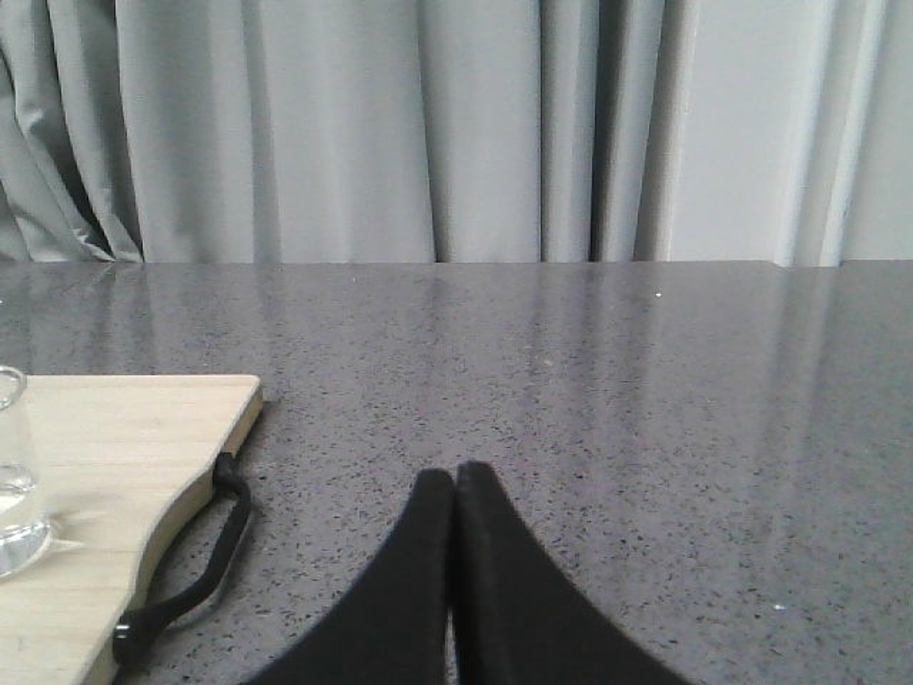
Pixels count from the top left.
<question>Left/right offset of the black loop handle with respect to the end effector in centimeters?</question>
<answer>left by 10.0</answer>
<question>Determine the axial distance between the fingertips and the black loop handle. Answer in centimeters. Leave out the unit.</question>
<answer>7.4</answer>
